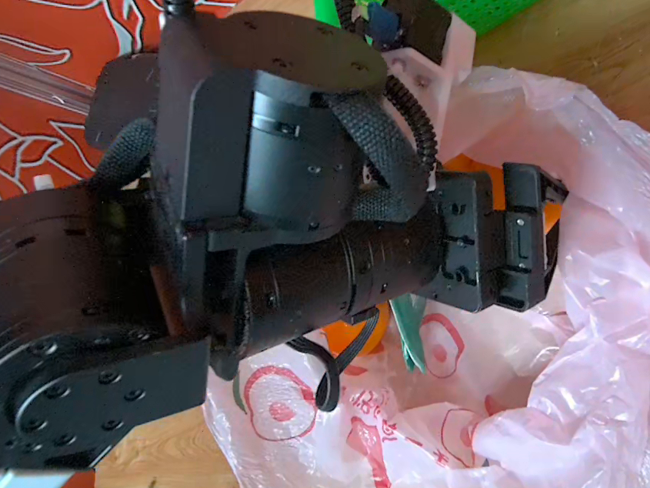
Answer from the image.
Q: How far from the camera would you say the spot at pixel (x=602, y=196) is (m)? Answer in JSON.
A: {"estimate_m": 0.247}
Q: What's the spatial distance between the spot at pixel (x=281, y=71) and the spot at pixel (x=271, y=285) (m)? Answer in JSON.
A: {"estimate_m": 0.077}
Q: Let me know whether the spot at pixel (x=281, y=71) is farther from the camera than 0.2 m. Answer in JSON.
A: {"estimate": false}
Q: Verify: the spot at pixel (x=485, y=452) has smaller depth from the camera than the spot at pixel (x=595, y=282). Answer in JSON.
A: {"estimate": false}
Q: Which has more distance from the camera: the spot at pixel (x=608, y=329) or the spot at pixel (x=271, y=285)? Answer in JSON.
A: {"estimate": "spot at pixel (x=608, y=329)"}
Q: Estimate the camera's range to the spot at pixel (x=119, y=181). (Unit: m) Answer in JSON.
A: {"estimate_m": 0.209}
Q: How far do you reckon the spot at pixel (x=595, y=282) is from the spot at pixel (x=608, y=329) (m)? Answer in JSON.
A: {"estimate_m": 0.024}
